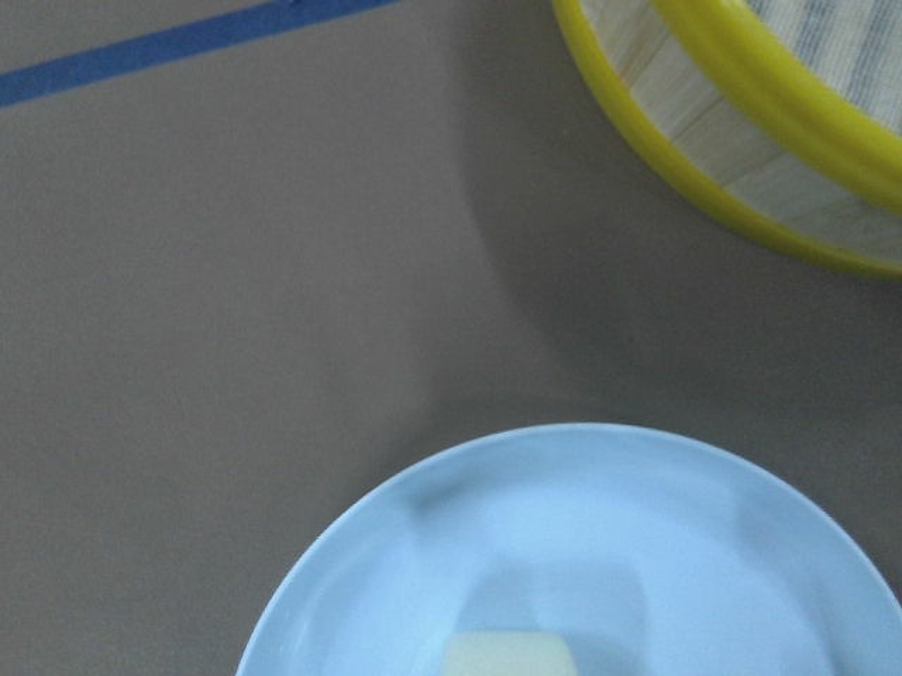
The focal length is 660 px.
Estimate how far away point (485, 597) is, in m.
0.184
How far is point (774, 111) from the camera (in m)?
0.129
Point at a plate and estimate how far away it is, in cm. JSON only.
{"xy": [423, 562], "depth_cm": 18.3}
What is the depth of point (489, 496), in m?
0.182
